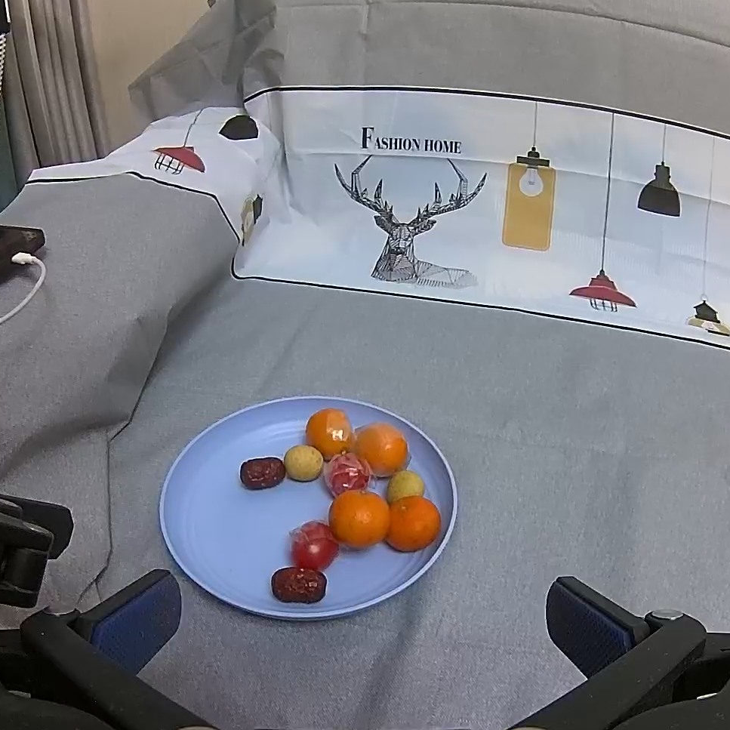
<question>The light blue plate at <228, 534> is the destination. Which way should the orange at <358, 517> be pushed: left or right?
A. left
B. right</question>
<answer>A</answer>
<question>The orange at <358, 517> narrower than 17 mm?
A. Yes
B. No</question>
<answer>B</answer>
<question>With respect to the light blue plate at <228, 534>, what is the relative position of the dark date at <295, 585> along the camera's left/right, up/down and forward/back axes?
A. right: 52 mm, down: 22 mm and back: 49 mm
B. left: 52 mm, down: 22 mm and back: 49 mm
C. left: 52 mm, up: 22 mm and back: 49 mm
D. right: 52 mm, up: 22 mm and back: 49 mm</question>
<answer>A</answer>
